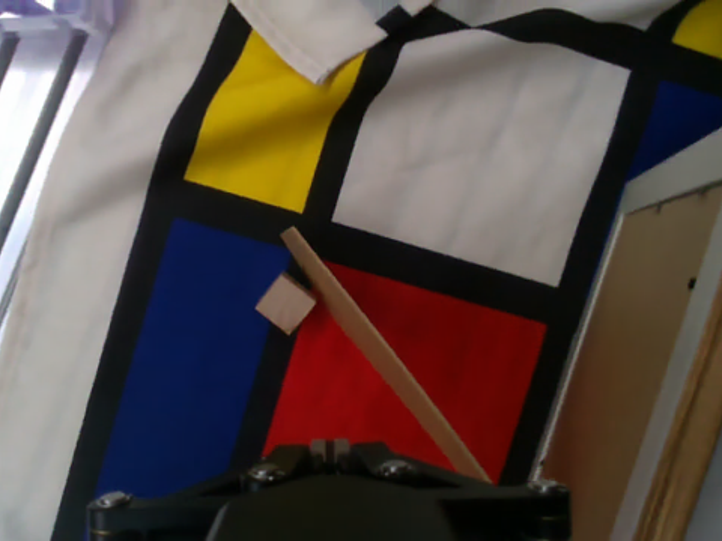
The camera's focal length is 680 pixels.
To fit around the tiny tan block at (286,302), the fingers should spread 3 cm.
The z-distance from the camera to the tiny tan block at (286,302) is 44 cm.
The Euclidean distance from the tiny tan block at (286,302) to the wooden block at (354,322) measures 5 cm.
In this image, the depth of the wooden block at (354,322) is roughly 41 cm.
